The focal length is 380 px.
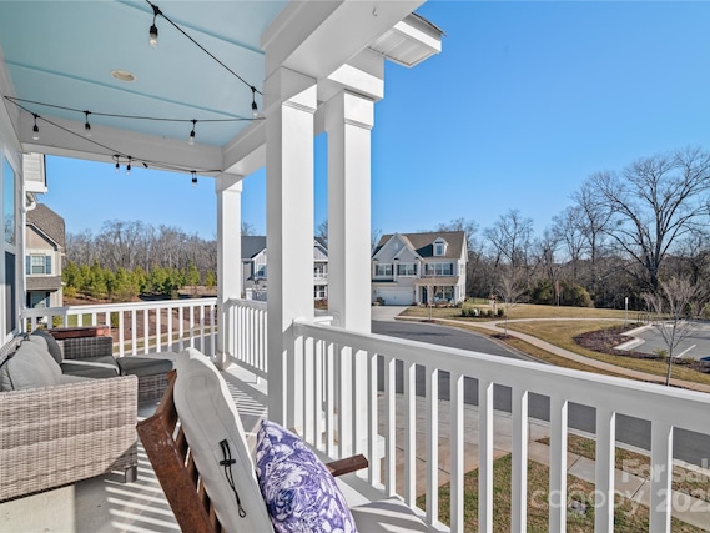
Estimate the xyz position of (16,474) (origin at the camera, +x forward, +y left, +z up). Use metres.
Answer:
(2.10, 1.86, -1.15)

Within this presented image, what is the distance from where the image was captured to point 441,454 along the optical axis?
328cm

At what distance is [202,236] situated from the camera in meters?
6.45

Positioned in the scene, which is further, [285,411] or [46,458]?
[285,411]

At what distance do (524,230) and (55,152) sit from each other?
5.24m

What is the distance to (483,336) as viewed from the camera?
2544 mm

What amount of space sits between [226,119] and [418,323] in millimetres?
3224

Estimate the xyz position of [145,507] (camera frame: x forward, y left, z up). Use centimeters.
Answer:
(220, 121, -139)

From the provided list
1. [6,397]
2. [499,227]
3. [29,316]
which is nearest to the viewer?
[6,397]

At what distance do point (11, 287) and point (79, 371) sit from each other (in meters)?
1.33

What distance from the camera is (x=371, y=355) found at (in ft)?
7.16

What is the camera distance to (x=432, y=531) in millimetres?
1601

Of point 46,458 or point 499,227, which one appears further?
point 499,227

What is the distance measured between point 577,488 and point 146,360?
12.6 feet

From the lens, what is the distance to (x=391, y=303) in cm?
342

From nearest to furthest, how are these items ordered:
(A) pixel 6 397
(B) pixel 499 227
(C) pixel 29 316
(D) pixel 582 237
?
1. (A) pixel 6 397
2. (D) pixel 582 237
3. (B) pixel 499 227
4. (C) pixel 29 316

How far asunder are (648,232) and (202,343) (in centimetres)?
554

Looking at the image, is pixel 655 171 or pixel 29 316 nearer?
pixel 655 171

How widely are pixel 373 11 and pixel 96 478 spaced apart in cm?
330

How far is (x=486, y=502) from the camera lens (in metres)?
1.59

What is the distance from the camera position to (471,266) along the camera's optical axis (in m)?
3.01

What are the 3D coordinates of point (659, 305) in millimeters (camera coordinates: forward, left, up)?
(2020, -1593, -203)

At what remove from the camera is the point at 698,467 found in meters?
1.38
